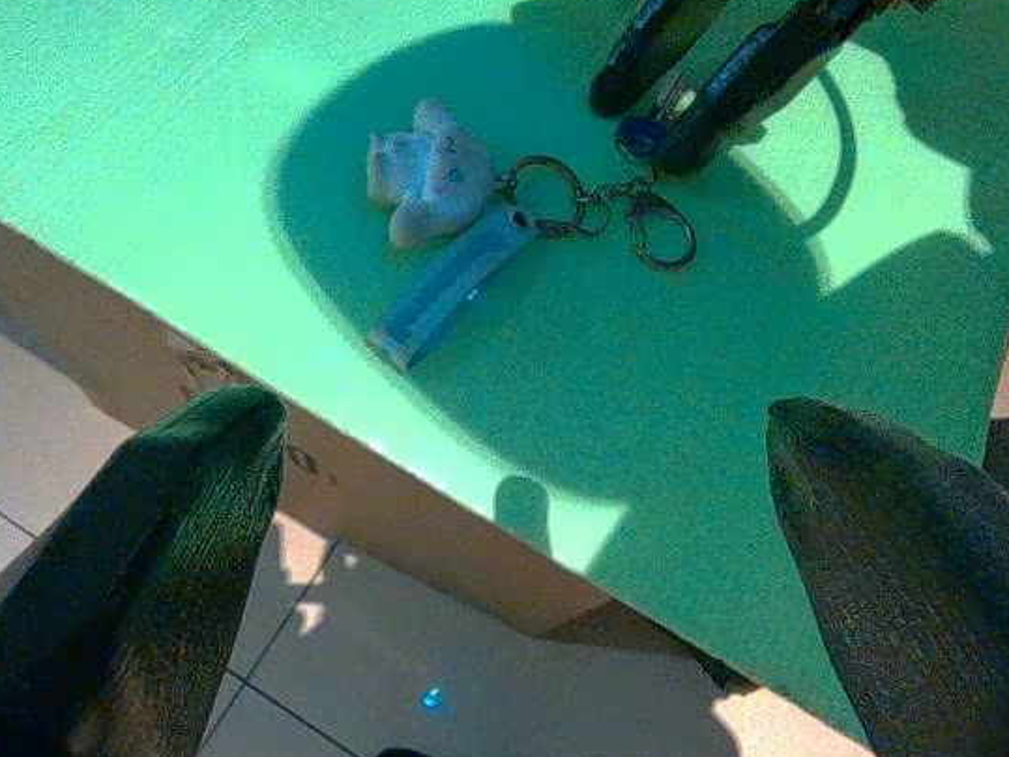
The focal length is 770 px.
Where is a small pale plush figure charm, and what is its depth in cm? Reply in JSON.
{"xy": [429, 173], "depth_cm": 21.4}
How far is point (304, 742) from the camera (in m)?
0.665
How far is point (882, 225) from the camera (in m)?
0.248
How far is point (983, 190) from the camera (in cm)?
26.0
